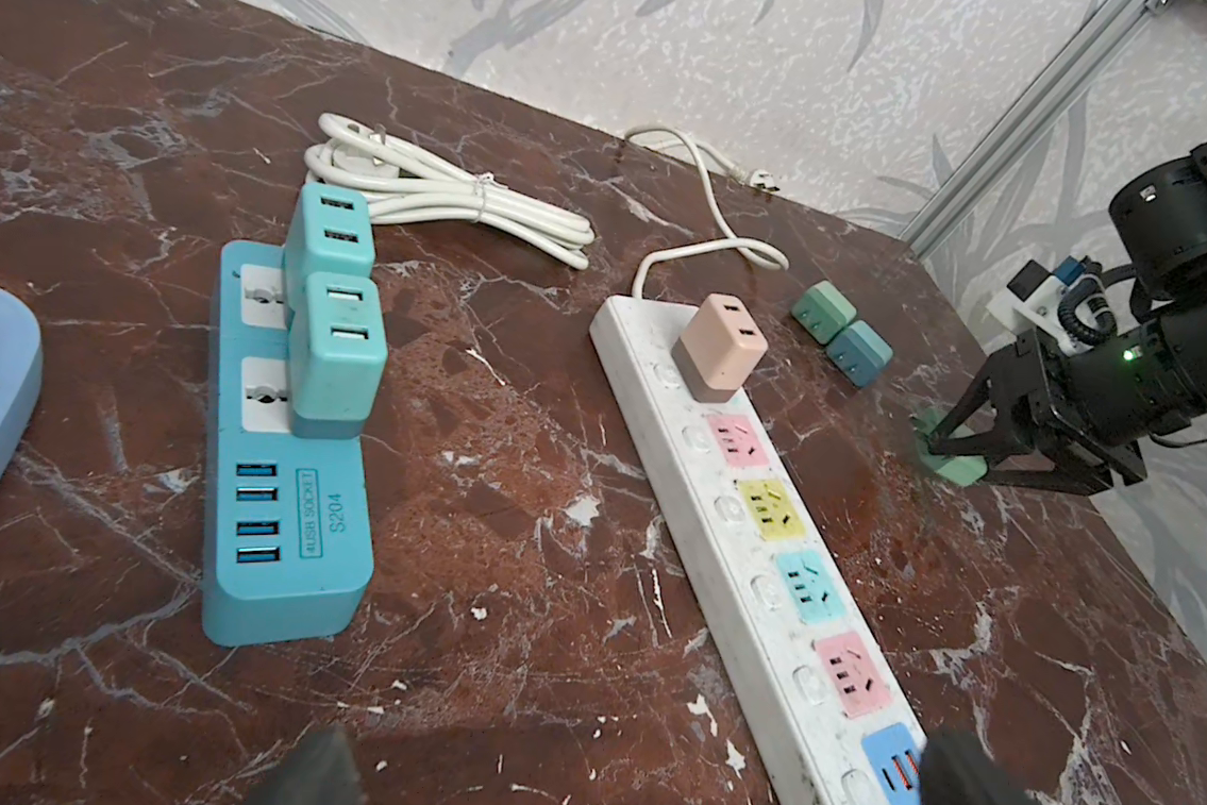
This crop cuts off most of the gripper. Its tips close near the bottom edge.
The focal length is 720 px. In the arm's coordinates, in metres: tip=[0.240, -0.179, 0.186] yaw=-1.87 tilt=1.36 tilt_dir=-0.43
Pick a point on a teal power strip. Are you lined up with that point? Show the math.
Teal power strip: at (289, 509)
Going straight down, the gripper lands: below the picture
Error right in the picture ≈ -0.053 m
Error up in the picture ≈ 0.123 m
Picture right, in the arm's axes = (cos(yaw), sin(yaw)) = (cos(-1.87), sin(-1.87)) = (-0.295, -0.956)
Picture up, in the arm's axes = (-sin(yaw), cos(yaw)) = (0.956, -0.295)
Move = error right × picture right + error up × picture up = -0.053 × (-0.295, -0.956) + 0.123 × (0.956, -0.295) = (0.133, 0.014) m
New position = tip + move = (0.240, -0.179) + (0.133, 0.014) = (0.373, -0.165) m
Length of the move = √(0.133² + 0.014²) = 0.134 m
Lined up (within 0.02 m)? 0.134 ≥ 0.02, so no
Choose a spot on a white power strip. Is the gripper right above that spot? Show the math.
White power strip: at (814, 682)
Going straight down, the gripper lands: below the picture
Error right in the picture ≈ 0.177 m
Error up in the picture ≈ 0.116 m
Picture right, in the arm's axes = (cos(yaw), sin(yaw)) = (cos(-1.87), sin(-1.87)) = (-0.295, -0.956)
Picture up, in the arm's axes = (-sin(yaw), cos(yaw)) = (0.956, -0.295)
Move = error right × picture right + error up × picture up = 0.177 × (-0.295, -0.956) + 0.116 × (0.956, -0.295) = (0.059, -0.203) m
New position = tip + move = (0.240, -0.179) + (0.059, -0.203) = (0.299, -0.382) m
Length of the move = √(0.059² + (-0.203)²) = 0.211 m
Lined up (within 0.02 m)? 0.211 ≥ 0.02, so no
